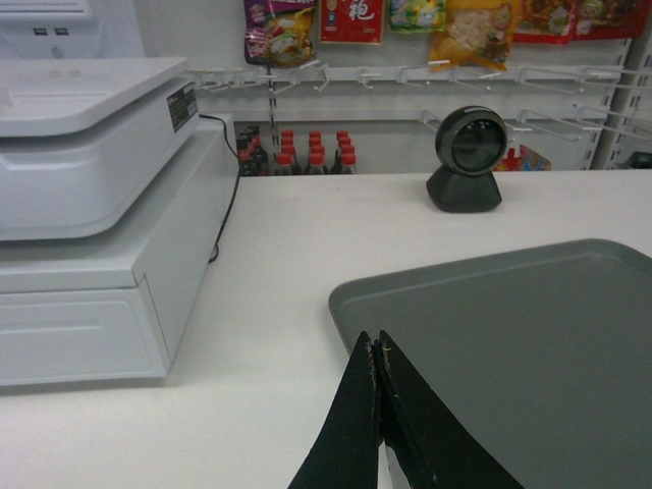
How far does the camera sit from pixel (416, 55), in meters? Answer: 1.041 meters
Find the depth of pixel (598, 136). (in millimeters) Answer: 1167 millimeters
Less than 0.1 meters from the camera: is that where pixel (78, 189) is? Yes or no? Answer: No
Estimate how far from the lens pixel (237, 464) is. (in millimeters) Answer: 259 millimeters
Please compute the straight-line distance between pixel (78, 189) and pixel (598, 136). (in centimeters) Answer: 133.8 centimeters
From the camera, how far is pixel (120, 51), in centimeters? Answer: 55.2 centimeters
